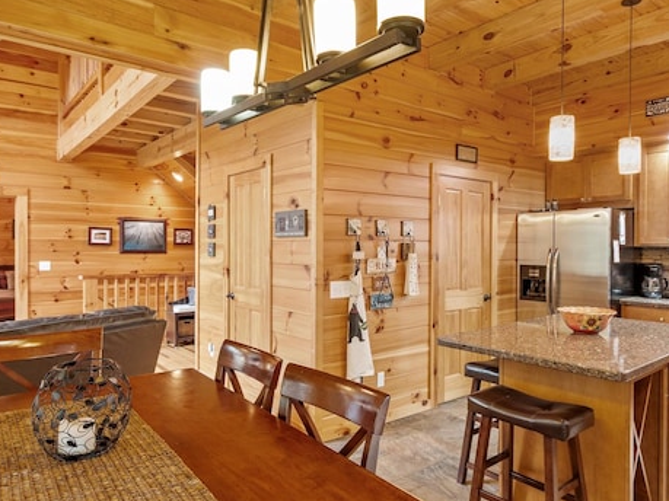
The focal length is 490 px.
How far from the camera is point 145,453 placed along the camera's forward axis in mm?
1419

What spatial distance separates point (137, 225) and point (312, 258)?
17.6 ft

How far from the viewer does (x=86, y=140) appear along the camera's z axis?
5.74 metres

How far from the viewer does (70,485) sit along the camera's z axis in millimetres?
1233

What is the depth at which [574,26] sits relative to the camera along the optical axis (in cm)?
361

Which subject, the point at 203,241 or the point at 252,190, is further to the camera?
the point at 203,241

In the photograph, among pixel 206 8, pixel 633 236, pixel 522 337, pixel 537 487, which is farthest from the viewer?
pixel 633 236

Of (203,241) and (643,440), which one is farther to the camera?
(203,241)

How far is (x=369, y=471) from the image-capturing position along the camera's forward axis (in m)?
1.33

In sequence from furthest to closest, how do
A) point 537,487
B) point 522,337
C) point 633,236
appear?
point 633,236 > point 522,337 > point 537,487

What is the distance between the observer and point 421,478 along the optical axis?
289 centimetres

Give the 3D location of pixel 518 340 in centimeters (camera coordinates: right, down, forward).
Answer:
(92, 45, 241)

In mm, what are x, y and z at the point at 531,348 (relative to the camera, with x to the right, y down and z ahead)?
(910, 452, 2212)

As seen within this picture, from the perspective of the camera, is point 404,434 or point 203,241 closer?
point 404,434

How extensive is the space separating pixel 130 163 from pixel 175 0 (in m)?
5.35

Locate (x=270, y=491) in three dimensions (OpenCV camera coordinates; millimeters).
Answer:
(-151, 578, 1202)

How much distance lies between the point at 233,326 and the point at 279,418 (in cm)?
284

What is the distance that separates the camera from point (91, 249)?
295 inches

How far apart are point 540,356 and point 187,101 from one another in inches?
180

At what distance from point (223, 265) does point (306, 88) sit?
3.05 meters

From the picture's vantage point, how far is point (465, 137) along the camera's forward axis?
14.1 ft

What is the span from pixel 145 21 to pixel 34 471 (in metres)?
2.39

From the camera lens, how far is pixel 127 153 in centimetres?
767
